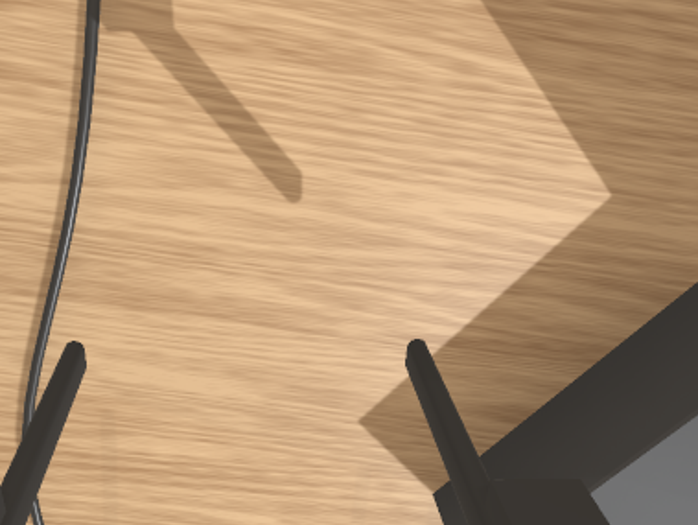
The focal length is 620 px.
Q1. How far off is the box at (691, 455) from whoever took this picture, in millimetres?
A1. 177 mm.

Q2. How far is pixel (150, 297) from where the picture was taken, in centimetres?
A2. 17.1 cm.

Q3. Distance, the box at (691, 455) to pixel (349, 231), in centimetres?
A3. 10.5 cm.

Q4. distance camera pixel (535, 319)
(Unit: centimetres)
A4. 19.4 cm.

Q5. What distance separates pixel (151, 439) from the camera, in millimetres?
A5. 192 mm.

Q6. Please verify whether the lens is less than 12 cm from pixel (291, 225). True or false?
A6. False.

